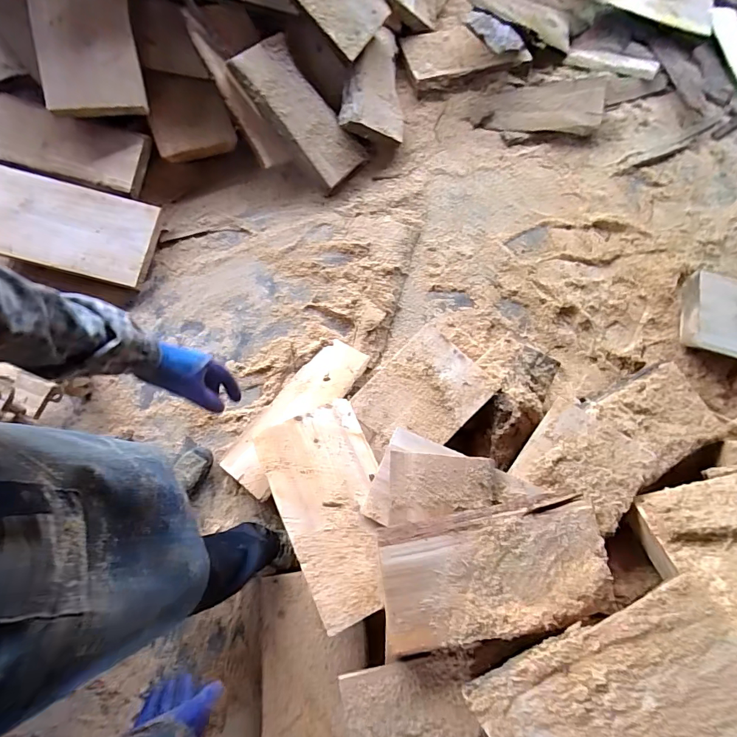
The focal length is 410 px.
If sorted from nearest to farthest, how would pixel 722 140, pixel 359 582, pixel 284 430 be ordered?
pixel 359 582, pixel 284 430, pixel 722 140

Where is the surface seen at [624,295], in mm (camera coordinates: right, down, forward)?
(859, -246, 1367)

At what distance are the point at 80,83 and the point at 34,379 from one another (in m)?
0.991

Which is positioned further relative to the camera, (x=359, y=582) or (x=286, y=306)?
(x=286, y=306)

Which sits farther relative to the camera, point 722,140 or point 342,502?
point 722,140

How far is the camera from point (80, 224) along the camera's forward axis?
1.309m

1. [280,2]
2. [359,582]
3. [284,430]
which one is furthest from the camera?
[280,2]

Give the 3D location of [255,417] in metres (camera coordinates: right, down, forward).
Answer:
(-0.354, 0.153, 1.269)

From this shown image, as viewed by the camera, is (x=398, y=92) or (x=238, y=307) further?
(x=398, y=92)

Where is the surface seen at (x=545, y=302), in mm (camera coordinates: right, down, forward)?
(594, -221, 1363)

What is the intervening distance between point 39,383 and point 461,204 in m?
1.378

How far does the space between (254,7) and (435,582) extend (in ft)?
5.556

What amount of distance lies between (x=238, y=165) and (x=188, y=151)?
16.8 centimetres

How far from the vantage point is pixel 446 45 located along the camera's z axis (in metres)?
1.448

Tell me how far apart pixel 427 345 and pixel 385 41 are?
3.586ft

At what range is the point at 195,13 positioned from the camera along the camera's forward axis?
1.229 m

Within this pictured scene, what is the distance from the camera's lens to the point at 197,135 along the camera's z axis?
1396 millimetres

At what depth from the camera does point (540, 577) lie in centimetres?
88.0

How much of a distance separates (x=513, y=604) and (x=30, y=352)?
0.953 m

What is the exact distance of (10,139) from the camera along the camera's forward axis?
1314 millimetres

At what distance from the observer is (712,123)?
1.440 m

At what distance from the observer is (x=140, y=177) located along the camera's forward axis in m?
1.334

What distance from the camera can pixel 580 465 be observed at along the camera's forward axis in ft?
3.301
